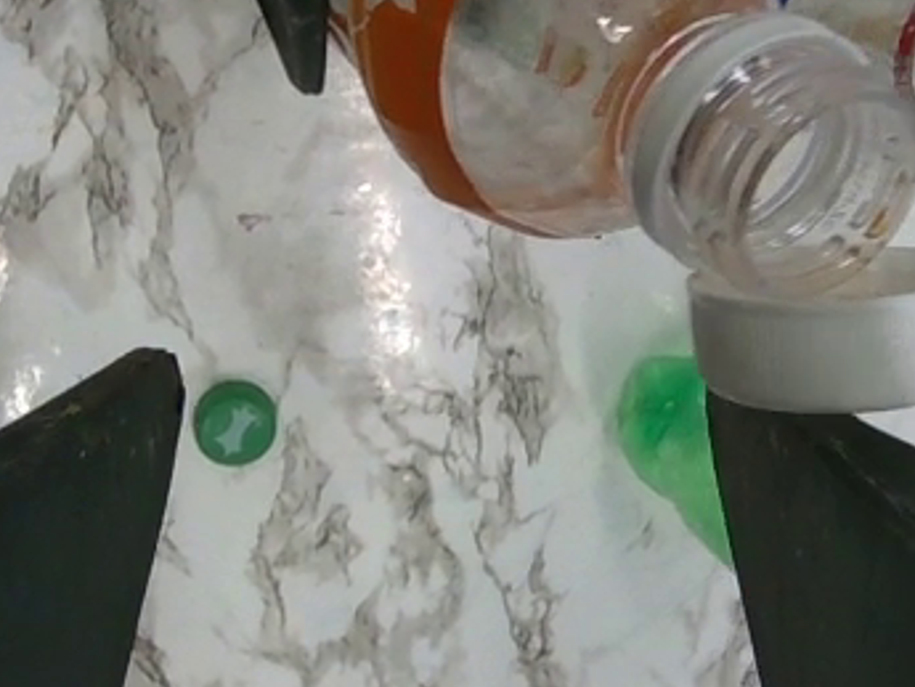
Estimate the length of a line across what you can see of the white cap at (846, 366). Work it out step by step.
True size ≈ 1.3 cm
Edges: (836, 287), (853, 413)
Apparent size = √((853 − 836)² + (413 − 287)²) = 127 px
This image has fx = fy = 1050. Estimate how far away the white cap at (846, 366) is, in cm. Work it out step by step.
Distance = focal length × true size / apparent size = 1050 × 1.3 / 127 = 10.7 cm
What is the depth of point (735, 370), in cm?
11.5
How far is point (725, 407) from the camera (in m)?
0.137
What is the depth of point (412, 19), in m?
0.135
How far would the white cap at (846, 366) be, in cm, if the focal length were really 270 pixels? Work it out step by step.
Distance = focal length × true size / apparent size = 270 × 1.3 / 127 = 2.8 cm
